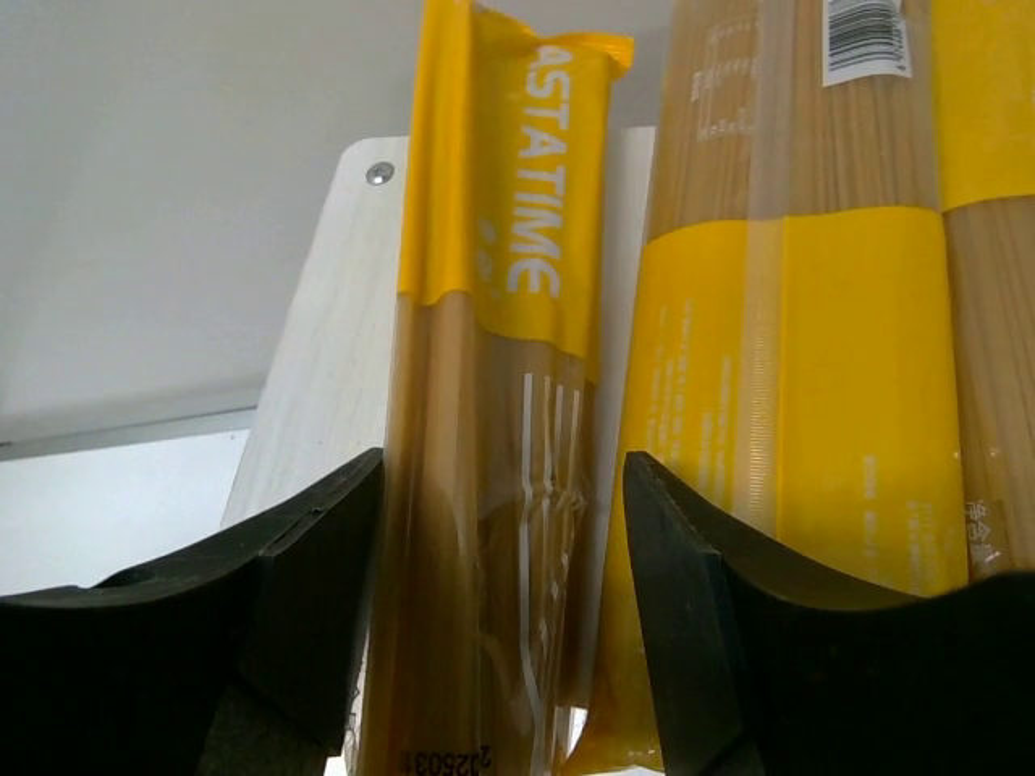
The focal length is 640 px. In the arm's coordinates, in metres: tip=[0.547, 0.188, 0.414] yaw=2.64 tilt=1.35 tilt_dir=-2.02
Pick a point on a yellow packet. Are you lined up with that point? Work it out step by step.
Yellow packet: at (490, 413)
Where the gripper would land if it went straight down: (511, 470)
Error right in the picture ≈ -0.005 m
Error up in the picture ≈ 0.014 m
Picture right, in the arm's axes = (cos(yaw), sin(yaw)) = (cos(2.64), sin(2.64)) = (-0.877, 0.481)
Picture up, in the arm's axes = (-sin(yaw), cos(yaw)) = (-0.481, -0.877)
Move = error right · picture right + error up · picture up = -0.005 · (-0.877, 0.481) + 0.014 · (-0.481, -0.877) = (-0.002, -0.015) m
Goal = tip + move = (0.547, 0.188) + (-0.002, -0.015) = (0.545, 0.173) m
Length of the move = √((-0.002)² + (-0.015)²) = 0.015 m
Lined up (within 0.02 m)? 0.015 < 0.02, so yes
